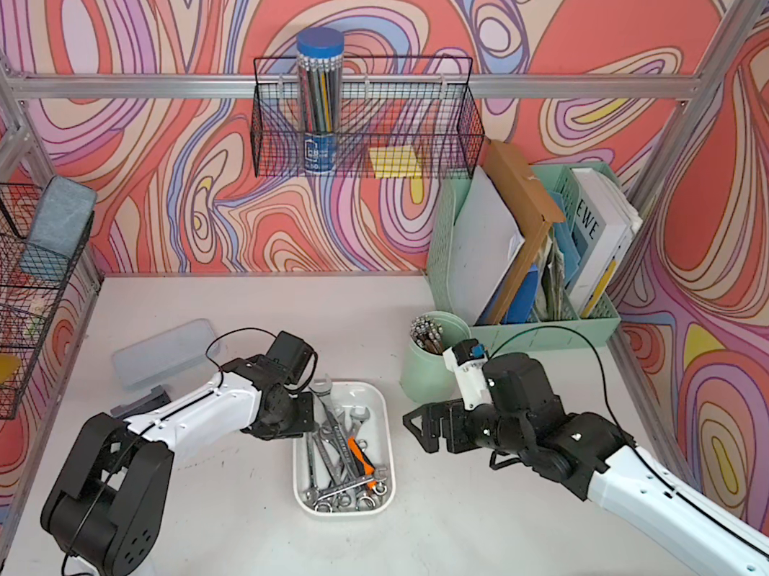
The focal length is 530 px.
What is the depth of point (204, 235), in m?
1.19
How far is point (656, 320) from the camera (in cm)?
106.5
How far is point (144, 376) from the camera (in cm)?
103.1
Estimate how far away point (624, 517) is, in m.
0.52
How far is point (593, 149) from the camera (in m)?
1.03
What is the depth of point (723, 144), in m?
0.85
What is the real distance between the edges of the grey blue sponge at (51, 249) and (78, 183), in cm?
11.3
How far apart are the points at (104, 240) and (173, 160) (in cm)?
27.9
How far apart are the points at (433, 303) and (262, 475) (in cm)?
53.1
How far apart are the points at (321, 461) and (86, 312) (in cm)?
66.8
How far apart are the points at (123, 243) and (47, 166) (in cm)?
22.8
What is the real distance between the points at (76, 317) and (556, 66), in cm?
109.2
